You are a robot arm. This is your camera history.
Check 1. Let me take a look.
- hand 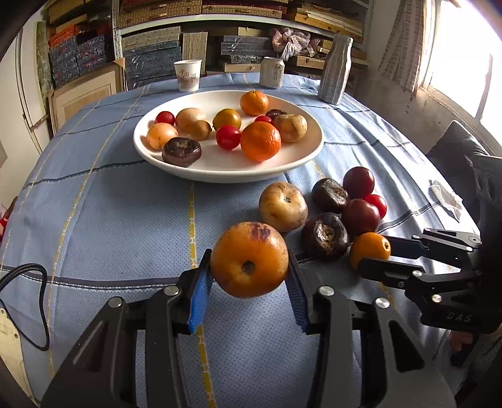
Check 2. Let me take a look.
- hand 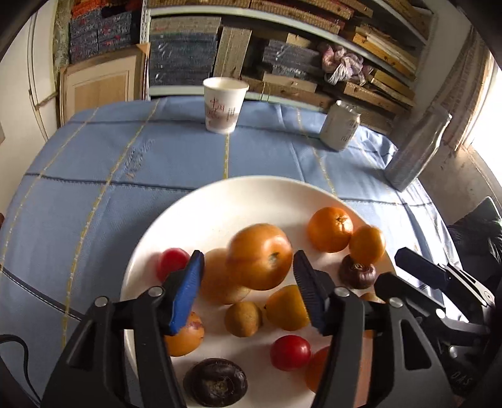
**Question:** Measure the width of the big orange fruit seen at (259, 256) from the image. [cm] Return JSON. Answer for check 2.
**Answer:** {"answer_cm": 4.0}

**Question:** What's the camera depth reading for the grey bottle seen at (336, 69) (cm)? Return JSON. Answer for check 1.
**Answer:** {"answer_cm": 36.8}

